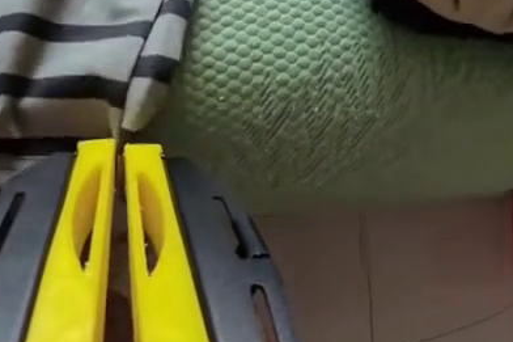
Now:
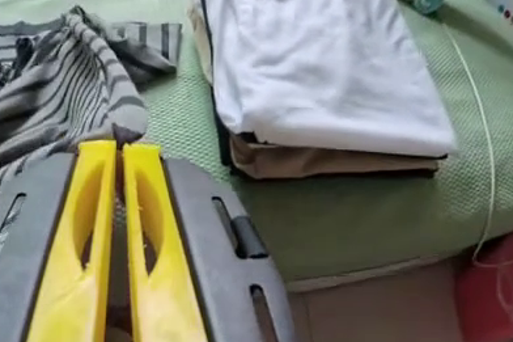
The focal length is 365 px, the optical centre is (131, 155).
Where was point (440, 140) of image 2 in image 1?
out of view
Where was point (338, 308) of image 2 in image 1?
[396, 216]
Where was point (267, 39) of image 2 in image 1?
out of view
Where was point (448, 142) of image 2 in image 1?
out of view
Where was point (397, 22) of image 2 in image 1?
out of view
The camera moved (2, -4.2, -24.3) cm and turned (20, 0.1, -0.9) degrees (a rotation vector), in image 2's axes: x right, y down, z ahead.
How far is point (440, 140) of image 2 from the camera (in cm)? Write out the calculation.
Same point in image 1: out of view, so can't triangulate
Depth: about 34.2 cm
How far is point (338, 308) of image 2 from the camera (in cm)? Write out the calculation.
Same point in image 1: (396, 216)
Lens distortion: too large to triangulate
Depth: about 79.7 cm
